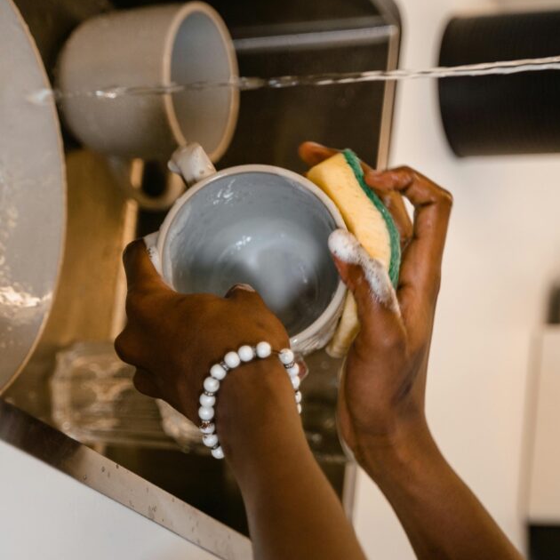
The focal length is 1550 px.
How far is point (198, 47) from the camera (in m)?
0.893
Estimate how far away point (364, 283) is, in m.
0.685
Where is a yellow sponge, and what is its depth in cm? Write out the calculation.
Position in the image: (361, 225)
Endpoints: (345, 353), (350, 150)
Size in pixels = √((350 − 345)² + (353 − 150)²) = 203 px
True size ≈ 9.4 cm
Distance from the camera = focal length × true size ÷ size in pixels = 1550 × 9.4 ÷ 203 = 71.8 cm
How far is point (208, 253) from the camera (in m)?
0.716
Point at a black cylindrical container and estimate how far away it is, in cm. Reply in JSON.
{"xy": [556, 91], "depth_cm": 117.2}
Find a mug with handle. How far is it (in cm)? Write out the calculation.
Position in the image: (254, 242)
Endpoints: (169, 165), (341, 306)
Size in pixels = √((341 − 169)² + (306 − 165)²) = 222 px
True size ≈ 10.3 cm
Distance from the camera = focal length × true size ÷ size in pixels = 1550 × 10.3 ÷ 222 = 71.9 cm
